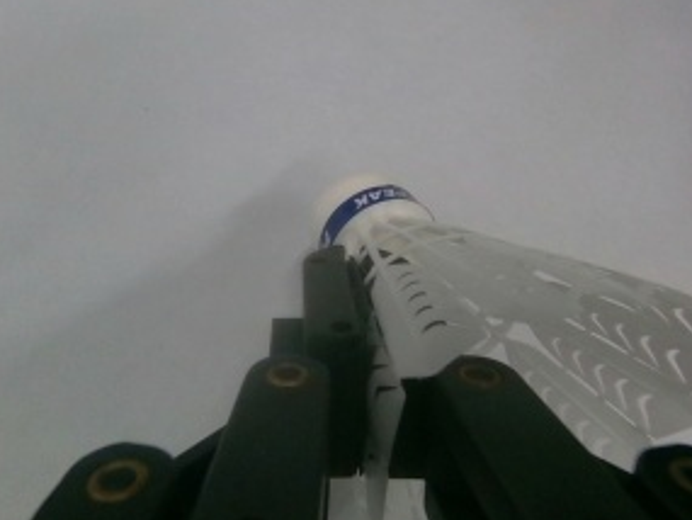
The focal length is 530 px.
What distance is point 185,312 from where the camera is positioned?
12.9cm

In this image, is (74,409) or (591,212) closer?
(74,409)

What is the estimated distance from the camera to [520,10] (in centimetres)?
21.3

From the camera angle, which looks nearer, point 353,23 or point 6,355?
point 6,355

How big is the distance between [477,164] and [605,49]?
92 mm

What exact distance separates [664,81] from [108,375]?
9.18 inches

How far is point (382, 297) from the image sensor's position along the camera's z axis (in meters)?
0.097

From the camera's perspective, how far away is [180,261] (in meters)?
0.133

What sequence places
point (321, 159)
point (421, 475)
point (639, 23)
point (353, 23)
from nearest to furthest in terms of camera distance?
point (421, 475) → point (321, 159) → point (353, 23) → point (639, 23)

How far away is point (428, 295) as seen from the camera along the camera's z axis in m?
0.097

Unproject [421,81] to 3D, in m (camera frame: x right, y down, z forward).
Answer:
(0.025, -0.061, 0.182)

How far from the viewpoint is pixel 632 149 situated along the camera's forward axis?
7.95 inches

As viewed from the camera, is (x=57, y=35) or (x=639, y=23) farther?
(x=639, y=23)

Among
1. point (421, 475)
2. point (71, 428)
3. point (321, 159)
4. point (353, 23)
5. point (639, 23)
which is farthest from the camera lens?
point (639, 23)

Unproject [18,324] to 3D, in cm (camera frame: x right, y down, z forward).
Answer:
(-7.6, 1.5, 11.5)

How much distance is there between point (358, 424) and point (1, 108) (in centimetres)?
12.5

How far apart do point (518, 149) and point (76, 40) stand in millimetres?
145

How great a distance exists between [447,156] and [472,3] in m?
0.074

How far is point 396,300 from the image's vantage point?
0.315 ft

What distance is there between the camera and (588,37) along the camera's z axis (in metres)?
0.220

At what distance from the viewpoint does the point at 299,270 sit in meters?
0.142

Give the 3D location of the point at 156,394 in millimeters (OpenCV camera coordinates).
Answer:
(-44, 31, 119)

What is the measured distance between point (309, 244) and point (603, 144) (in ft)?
0.398
